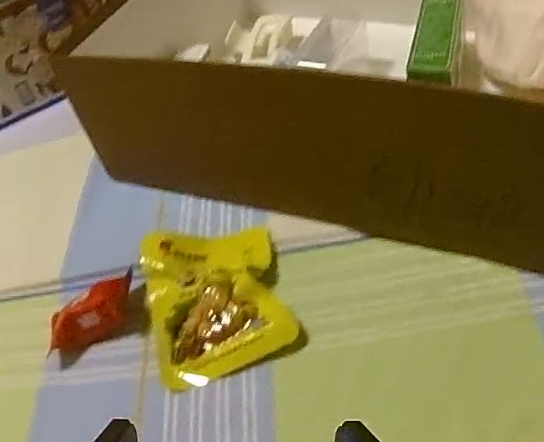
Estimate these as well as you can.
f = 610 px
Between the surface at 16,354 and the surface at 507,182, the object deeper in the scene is the surface at 16,354.
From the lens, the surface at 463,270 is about 35 cm away.
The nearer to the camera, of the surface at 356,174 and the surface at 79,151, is the surface at 356,174.
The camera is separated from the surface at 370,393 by 31 cm.
